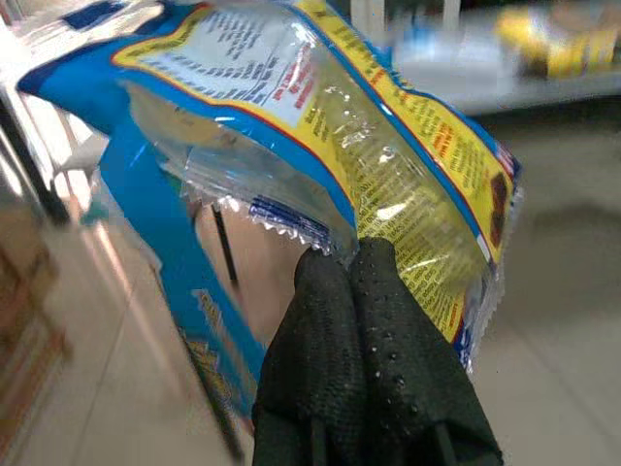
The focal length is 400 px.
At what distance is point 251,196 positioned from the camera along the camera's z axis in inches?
3.90

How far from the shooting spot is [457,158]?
0.127 m

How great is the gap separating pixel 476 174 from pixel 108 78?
0.111m

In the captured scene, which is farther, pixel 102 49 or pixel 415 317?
pixel 102 49

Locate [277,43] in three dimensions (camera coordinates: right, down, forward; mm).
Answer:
(-11, -55, 116)

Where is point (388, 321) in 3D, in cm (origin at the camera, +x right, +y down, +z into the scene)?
(1.2, 1.5, 6.5)

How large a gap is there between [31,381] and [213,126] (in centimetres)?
118.4

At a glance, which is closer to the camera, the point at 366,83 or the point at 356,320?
the point at 356,320

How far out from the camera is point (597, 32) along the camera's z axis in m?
0.495

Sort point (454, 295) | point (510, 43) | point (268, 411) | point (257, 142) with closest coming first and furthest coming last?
point (268, 411) → point (257, 142) → point (454, 295) → point (510, 43)

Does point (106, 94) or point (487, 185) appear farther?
point (487, 185)

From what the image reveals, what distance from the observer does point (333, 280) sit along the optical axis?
76 mm

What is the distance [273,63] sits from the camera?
11.1cm

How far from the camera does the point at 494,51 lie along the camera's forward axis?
20.34 inches

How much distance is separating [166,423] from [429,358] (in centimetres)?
98.8

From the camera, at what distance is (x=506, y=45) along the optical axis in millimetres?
520

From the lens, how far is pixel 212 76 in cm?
10.3

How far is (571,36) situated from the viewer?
1.622 ft

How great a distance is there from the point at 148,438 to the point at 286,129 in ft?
3.182

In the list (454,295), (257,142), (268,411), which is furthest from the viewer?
(454,295)

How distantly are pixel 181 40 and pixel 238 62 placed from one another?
19 mm

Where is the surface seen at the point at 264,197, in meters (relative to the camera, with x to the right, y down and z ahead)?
(-0.012, -0.009, 0.099)

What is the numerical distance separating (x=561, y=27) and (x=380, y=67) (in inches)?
21.46
